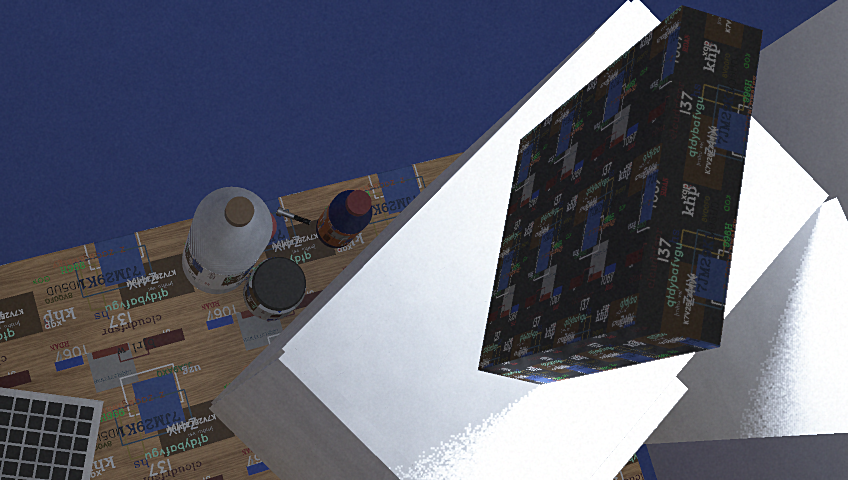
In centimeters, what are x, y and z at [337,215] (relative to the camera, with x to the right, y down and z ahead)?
(-10.7, -3.0, 147.1)

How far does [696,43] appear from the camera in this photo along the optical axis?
66.9cm

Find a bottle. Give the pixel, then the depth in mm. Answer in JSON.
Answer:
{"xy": [226, 239], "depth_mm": 1289}

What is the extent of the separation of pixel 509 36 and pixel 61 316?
1209 millimetres

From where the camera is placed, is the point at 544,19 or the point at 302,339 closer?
the point at 302,339

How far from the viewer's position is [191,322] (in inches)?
60.13

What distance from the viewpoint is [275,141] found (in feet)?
7.327

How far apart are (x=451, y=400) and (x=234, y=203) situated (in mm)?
455

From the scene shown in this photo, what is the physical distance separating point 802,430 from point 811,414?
0.102ft

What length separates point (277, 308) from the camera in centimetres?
146.3

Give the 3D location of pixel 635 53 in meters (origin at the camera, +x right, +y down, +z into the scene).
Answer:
(0.129, -0.114, 0.727)

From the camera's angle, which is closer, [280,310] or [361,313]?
[361,313]

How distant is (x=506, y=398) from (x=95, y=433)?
0.738m

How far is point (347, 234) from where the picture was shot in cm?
150.0

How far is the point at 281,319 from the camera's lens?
1557 mm

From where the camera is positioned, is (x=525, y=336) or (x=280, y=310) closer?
(x=525, y=336)

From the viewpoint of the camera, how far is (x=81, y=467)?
4.753 ft

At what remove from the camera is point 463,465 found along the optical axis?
0.881 meters
